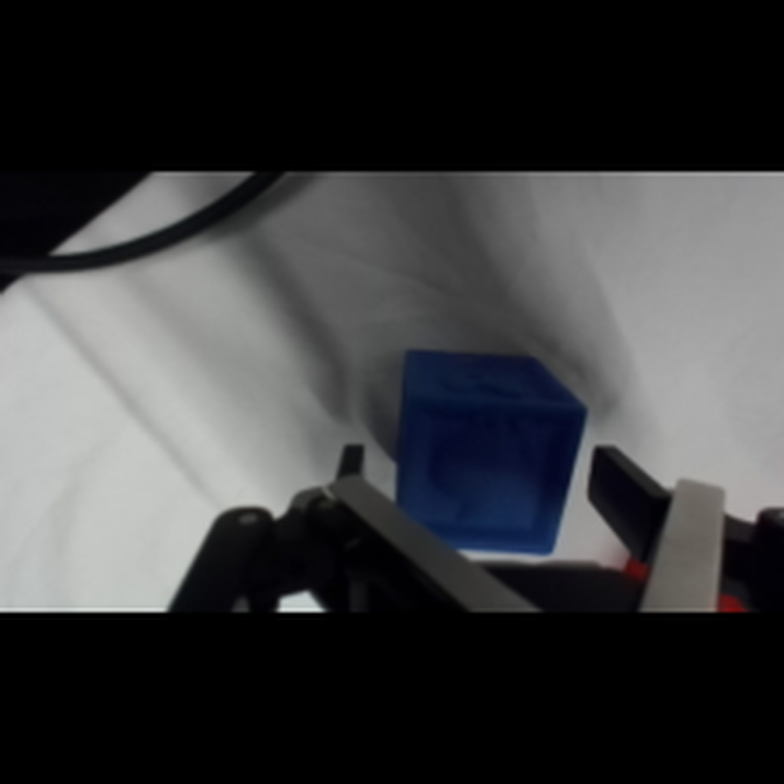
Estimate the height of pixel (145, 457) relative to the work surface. About 0.0 centimetres.
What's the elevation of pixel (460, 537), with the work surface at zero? About 4.8 centimetres.
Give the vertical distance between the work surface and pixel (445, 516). About 4.8 centimetres.
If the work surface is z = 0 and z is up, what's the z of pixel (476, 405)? About 4.7 centimetres.
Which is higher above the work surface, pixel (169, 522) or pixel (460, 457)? Pixel (460, 457).
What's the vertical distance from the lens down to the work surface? About 17.1 centimetres.
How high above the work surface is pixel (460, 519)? About 4.8 centimetres.
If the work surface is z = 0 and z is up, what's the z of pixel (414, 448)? About 4.7 centimetres.
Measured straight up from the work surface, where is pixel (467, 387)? About 3.8 centimetres.
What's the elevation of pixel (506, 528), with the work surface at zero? About 4.9 centimetres.
